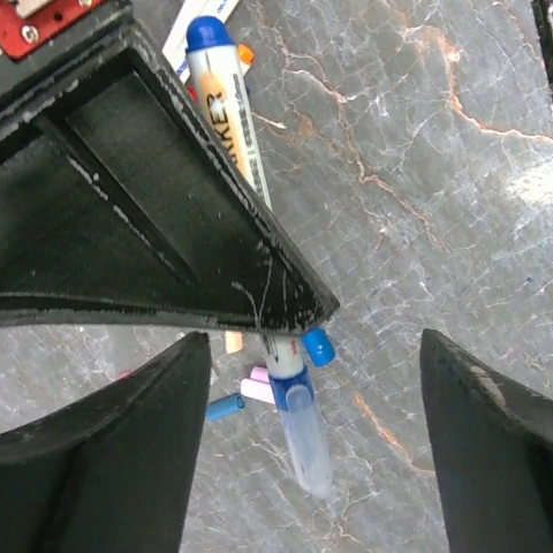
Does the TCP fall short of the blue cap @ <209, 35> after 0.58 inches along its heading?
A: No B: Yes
B
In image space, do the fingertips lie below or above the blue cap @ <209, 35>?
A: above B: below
B
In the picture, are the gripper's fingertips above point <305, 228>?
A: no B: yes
A
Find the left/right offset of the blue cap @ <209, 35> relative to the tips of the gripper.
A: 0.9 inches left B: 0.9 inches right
A
